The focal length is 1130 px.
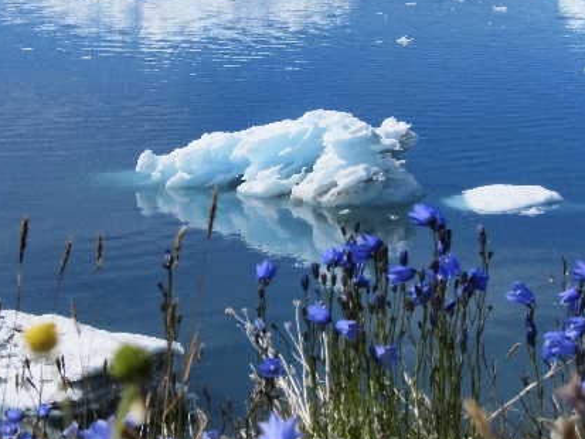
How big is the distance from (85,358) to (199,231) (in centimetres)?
352

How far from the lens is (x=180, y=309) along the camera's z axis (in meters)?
6.49

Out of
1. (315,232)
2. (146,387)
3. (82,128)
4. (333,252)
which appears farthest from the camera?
(82,128)

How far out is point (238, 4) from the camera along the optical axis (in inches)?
857

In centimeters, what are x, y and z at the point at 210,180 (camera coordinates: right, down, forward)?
(-66, -31, 899)

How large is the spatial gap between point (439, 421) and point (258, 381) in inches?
19.7

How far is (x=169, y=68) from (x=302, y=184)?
19.8 feet

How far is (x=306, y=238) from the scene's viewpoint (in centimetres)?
786

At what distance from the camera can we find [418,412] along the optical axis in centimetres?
233

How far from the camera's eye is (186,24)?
61.6 feet

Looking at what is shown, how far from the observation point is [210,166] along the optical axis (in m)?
8.90

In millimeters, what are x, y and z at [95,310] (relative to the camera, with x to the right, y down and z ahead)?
(-1126, 522, 6419)

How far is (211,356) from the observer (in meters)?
5.77

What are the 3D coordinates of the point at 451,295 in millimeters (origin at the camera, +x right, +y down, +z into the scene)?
(707, 338, 5044)

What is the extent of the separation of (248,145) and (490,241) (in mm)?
2091

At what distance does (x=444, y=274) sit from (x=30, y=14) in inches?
734

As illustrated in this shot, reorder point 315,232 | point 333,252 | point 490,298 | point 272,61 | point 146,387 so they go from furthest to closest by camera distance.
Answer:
point 272,61, point 315,232, point 490,298, point 146,387, point 333,252

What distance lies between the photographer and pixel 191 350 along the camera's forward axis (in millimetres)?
1434

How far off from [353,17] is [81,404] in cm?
1551

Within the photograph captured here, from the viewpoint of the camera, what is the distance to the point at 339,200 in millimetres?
8352

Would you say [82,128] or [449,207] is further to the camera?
[82,128]

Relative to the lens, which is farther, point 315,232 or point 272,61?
point 272,61

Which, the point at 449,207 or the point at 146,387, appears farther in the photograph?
the point at 449,207
